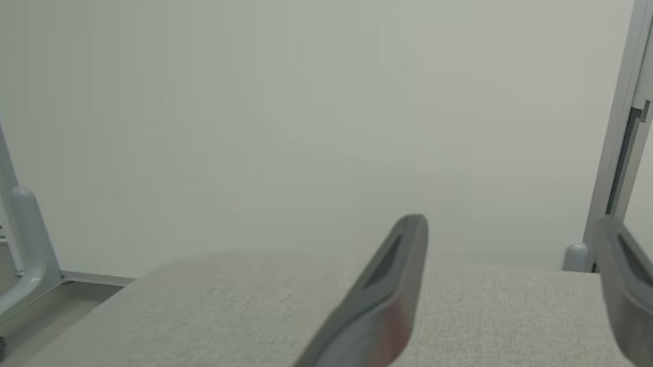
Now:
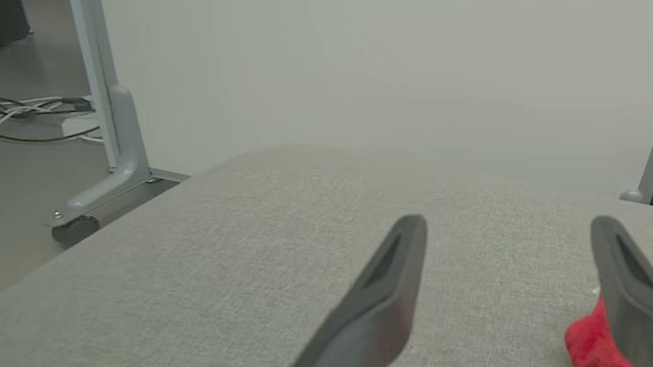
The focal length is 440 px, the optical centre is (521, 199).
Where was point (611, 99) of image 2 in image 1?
[545, 159]
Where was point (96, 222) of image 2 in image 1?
[2, 340]
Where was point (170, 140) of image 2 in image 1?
[81, 239]
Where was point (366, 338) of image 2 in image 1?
on the gripper
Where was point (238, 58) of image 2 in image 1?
[149, 149]
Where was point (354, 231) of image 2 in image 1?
out of view
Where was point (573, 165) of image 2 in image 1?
[515, 225]
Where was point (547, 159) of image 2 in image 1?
[488, 222]
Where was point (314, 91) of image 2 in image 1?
[236, 176]
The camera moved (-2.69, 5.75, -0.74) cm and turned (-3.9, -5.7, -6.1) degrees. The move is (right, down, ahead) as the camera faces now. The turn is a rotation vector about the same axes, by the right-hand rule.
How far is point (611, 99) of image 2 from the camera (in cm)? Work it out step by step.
In image 1: (545, 159)
Lens distortion: small
Corrected for the turn = (545, 159) rotated by (3.9, 5.7, 6.1) degrees = (595, 133)
Shift in y = 133 - 99 = 34 px
Pixels from centre = 133 - 199 = -66 px
Depth = (focal length * move down - pixels from centre * move ahead) / shift = (440 * 5.75 - (-66) * (-0.74)) / 34 = (2530 - 48.84) / 34 = 2481.16 / 34 = 73.0 cm
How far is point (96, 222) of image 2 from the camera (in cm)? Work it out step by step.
In image 1: (2, 340)
Lens distortion: too large to triangulate
Estimated depth ≈ 81.8 cm
